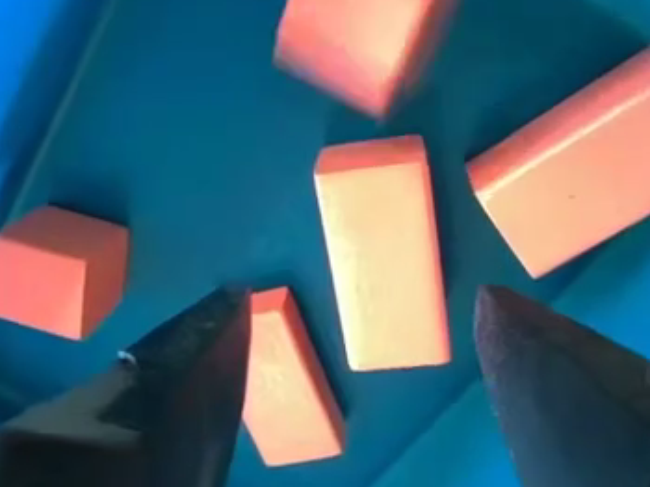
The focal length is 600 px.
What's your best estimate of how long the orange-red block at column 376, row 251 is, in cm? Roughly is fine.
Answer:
About 6 cm.
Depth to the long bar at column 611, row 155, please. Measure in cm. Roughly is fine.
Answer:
Estimated at 15 cm.
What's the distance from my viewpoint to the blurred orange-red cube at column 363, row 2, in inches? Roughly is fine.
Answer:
I'd estimate 5 in.
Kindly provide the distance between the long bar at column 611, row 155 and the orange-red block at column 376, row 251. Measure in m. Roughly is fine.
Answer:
It comes to 0.06 m.
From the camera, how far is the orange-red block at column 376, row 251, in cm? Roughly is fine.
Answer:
I'd say 16 cm.
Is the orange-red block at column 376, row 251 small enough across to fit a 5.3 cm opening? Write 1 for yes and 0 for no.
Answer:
1
